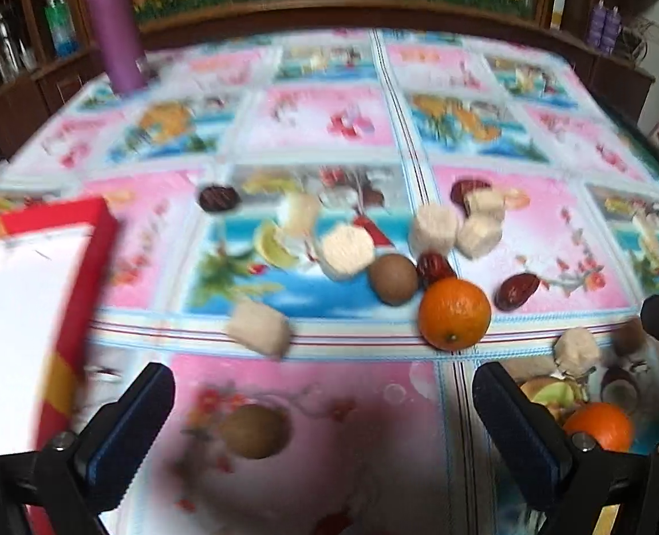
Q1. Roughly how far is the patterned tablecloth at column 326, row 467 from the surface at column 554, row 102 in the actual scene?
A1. 0.478 m

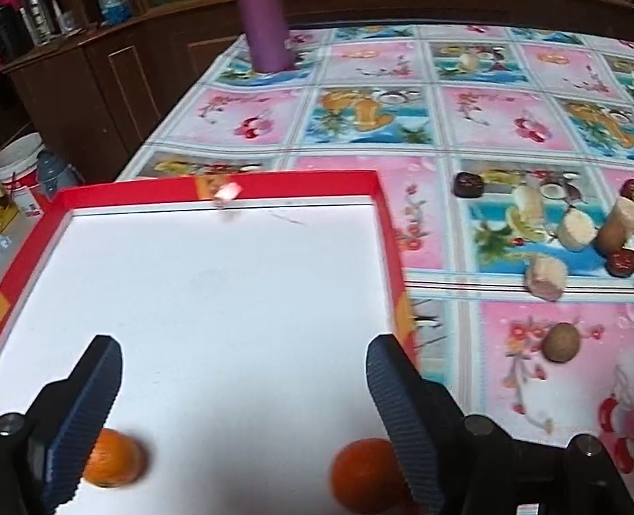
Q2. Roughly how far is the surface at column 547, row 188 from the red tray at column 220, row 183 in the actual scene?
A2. 0.263 m

